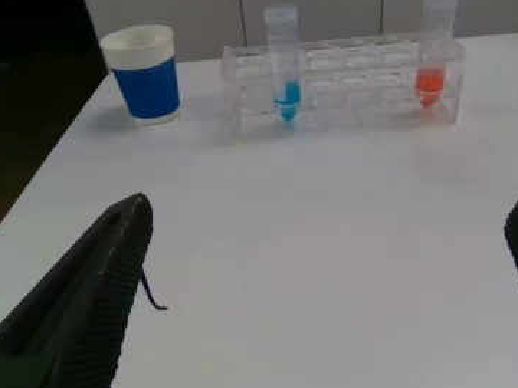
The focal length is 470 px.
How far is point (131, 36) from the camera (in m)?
0.521
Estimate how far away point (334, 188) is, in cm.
41.5
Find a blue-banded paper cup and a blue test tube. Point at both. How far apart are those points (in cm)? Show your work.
Blue-banded paper cup: pixel (138, 49), depth: about 47.4 cm
Blue test tube: pixel (279, 13), depth: about 43.6 cm
Difference across the image: about 14.6 cm
Depth difference = 47.4 - 43.6 = 3.8 cm
Distance = sqrt(difference across the image^2 + depth difference^2) = sqrt(14.6^2 + 3.8^2) = 15.1 cm
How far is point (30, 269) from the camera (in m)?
0.366
